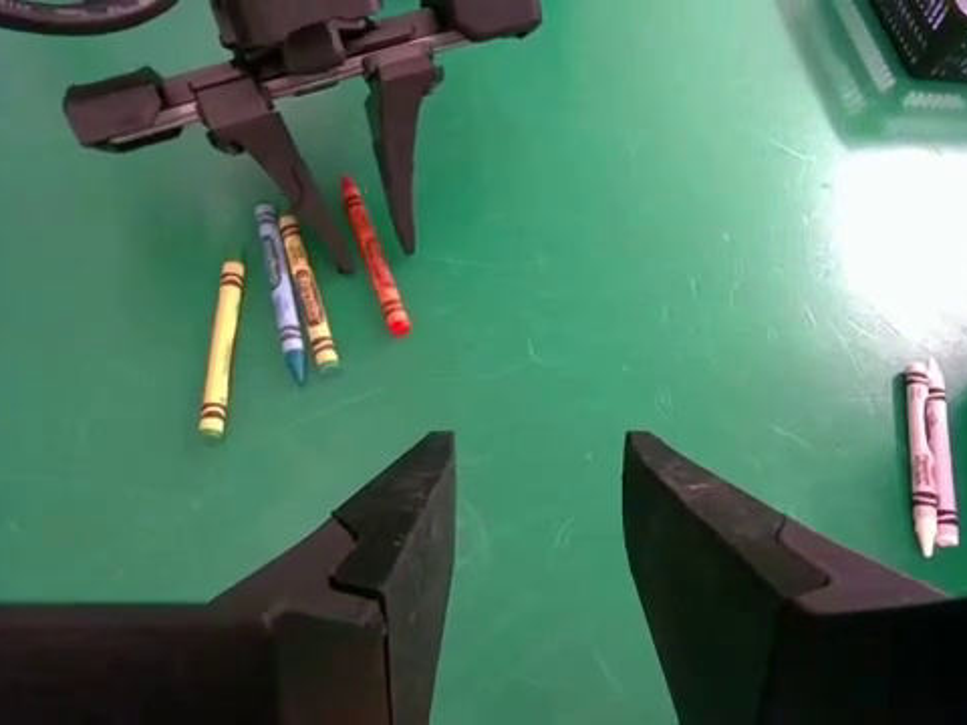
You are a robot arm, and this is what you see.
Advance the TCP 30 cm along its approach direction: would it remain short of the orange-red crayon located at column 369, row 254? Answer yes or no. No
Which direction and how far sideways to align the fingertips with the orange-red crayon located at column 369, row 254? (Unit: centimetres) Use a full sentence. Compared with the fingertips, the orange-red crayon located at column 369, row 254 sits off to the side by 6.4 cm to the left.
